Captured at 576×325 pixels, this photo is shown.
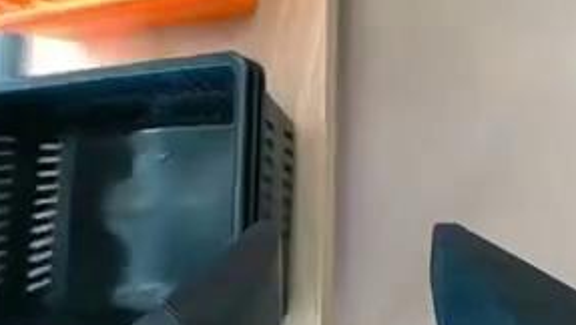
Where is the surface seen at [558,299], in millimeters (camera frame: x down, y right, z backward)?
(16, 32, -76)

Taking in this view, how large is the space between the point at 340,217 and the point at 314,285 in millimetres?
74

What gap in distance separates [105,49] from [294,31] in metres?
0.11

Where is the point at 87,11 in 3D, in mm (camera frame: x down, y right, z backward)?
(-68, -90, -290)

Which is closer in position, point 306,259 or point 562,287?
point 562,287

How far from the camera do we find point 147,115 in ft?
1.03

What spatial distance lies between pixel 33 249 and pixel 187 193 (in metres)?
0.08

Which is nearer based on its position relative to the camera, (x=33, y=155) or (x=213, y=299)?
(x=213, y=299)

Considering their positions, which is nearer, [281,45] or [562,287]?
[562,287]

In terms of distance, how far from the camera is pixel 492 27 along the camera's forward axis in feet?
1.08

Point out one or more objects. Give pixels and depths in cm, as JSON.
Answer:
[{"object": "black basket", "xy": [123, 203], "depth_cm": 33.7}]

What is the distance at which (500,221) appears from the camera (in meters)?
0.31

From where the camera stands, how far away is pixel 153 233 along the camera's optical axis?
1.069 feet

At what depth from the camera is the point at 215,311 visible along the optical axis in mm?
73

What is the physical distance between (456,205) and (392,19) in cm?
10.8

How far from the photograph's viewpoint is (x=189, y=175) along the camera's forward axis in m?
0.32

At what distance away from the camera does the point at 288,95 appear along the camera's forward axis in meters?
0.30

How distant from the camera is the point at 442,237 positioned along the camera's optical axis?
0.327 feet
